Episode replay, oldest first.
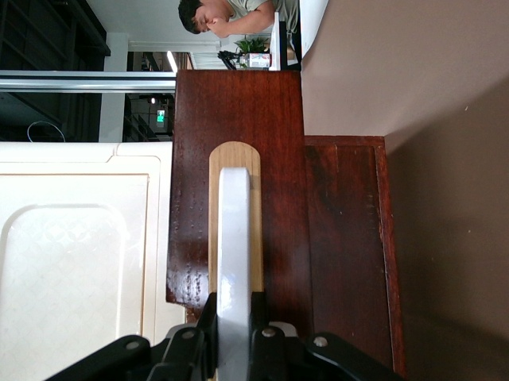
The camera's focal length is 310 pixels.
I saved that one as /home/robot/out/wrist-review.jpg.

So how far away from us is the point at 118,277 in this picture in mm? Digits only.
299
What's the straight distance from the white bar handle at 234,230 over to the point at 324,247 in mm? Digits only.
181
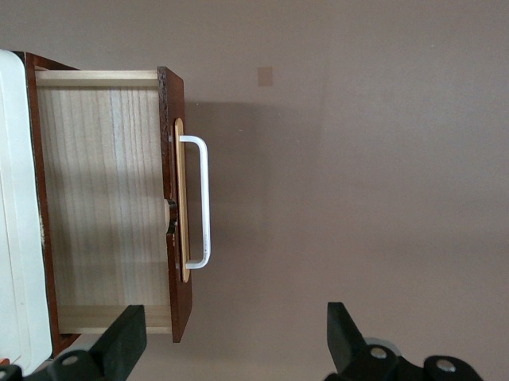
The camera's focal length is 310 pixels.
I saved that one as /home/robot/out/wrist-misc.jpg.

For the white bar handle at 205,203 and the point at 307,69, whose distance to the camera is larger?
point at 307,69
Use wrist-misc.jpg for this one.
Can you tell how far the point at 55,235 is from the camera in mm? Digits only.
393
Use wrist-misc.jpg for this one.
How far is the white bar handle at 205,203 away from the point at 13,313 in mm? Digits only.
226
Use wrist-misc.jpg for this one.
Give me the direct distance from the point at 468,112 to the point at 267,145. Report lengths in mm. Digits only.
320
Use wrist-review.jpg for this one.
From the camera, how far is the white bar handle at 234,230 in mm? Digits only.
145
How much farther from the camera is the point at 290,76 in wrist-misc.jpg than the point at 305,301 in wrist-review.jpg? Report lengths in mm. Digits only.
315
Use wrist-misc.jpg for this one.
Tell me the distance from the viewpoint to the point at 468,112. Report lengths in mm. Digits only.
481
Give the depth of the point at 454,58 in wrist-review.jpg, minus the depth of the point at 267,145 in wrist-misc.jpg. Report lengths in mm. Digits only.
-295
